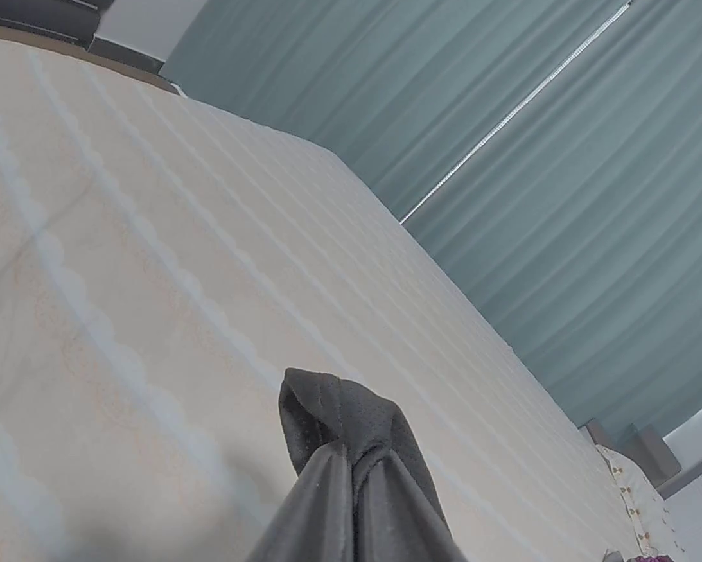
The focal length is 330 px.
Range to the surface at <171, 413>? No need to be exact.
Around 15 centimeters.
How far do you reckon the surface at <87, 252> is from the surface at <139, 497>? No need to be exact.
It's about 15 centimeters.
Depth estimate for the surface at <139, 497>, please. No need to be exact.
It's 11 centimeters away.
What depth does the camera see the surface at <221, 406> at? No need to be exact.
I'd say 18 centimeters.
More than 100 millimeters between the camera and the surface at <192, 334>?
yep
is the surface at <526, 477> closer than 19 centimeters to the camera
nope
